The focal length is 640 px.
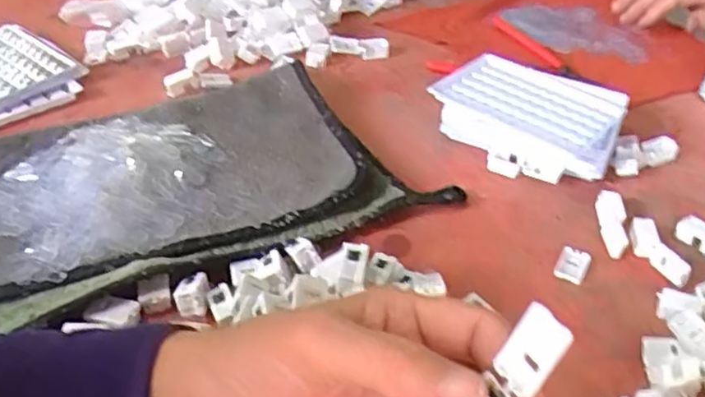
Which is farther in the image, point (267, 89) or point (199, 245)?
point (267, 89)

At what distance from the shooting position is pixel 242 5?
63.8 cm

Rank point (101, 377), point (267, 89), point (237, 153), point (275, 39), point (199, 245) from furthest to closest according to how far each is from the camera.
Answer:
point (275, 39)
point (267, 89)
point (237, 153)
point (199, 245)
point (101, 377)

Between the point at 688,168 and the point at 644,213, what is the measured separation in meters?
0.089

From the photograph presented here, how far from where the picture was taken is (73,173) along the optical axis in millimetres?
459

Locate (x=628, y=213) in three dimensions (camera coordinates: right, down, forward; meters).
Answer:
(0.195, 0.010, 0.439)

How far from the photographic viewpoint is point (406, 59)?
2.064 feet

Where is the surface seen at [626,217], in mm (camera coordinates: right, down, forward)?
(191, 13, 435)

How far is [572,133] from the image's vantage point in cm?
47.6

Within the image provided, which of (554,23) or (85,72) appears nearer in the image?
(85,72)

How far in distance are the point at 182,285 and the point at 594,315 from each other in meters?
0.246

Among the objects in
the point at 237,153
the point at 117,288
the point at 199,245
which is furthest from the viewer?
the point at 237,153

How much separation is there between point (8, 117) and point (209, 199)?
21.1cm

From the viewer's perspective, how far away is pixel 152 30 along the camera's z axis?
0.633 metres

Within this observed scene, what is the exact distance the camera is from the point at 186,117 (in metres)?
0.516

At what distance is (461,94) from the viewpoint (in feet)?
1.643

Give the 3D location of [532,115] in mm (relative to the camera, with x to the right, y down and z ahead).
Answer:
(141, -65, 496)

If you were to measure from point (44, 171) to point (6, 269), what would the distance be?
0.091 meters

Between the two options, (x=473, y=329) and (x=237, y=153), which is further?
(x=237, y=153)

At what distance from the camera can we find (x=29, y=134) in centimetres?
50.5

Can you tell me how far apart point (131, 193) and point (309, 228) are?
0.119 metres

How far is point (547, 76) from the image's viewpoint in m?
0.537

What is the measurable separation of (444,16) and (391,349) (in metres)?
0.510
